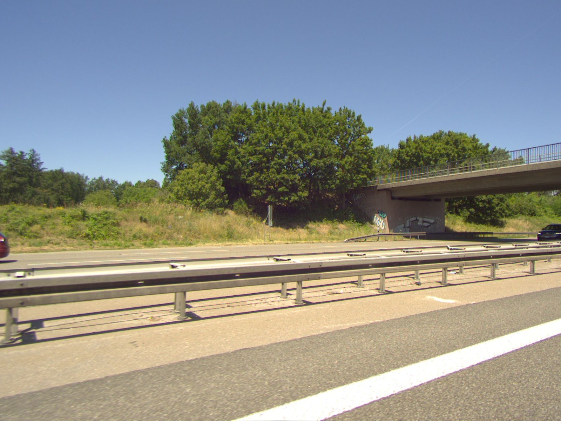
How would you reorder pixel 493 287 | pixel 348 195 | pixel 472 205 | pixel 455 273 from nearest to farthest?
pixel 493 287, pixel 455 273, pixel 348 195, pixel 472 205

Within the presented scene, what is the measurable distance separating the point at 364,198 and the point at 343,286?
135 feet

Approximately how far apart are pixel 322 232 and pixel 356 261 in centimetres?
2759

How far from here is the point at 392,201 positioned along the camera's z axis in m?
44.3

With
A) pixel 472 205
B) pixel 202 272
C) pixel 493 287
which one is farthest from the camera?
pixel 472 205

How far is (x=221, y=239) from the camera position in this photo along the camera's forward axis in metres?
26.9

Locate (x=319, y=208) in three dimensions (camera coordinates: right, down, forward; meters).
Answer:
(4.91, -0.20, 43.03)

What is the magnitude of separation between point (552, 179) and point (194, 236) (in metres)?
29.3

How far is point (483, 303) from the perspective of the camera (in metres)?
5.94

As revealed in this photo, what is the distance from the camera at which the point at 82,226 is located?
23759mm

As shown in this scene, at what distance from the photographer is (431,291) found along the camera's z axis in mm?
6681

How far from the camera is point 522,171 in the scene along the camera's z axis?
1163 inches

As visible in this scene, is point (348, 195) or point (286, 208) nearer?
point (286, 208)

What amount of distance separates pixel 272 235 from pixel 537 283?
2488cm

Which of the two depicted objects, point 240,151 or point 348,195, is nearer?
point 240,151

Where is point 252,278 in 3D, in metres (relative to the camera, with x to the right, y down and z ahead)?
(-0.41, 0.97, 5.12)

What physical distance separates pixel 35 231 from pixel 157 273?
1247 centimetres

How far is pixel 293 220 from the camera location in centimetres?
3912

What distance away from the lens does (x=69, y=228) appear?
23.4 metres

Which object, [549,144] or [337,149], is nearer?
[549,144]

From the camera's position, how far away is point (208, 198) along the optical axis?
119 ft

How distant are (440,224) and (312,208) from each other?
20456mm

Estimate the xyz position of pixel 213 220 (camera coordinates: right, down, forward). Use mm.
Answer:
(-5878, 822, 30480)
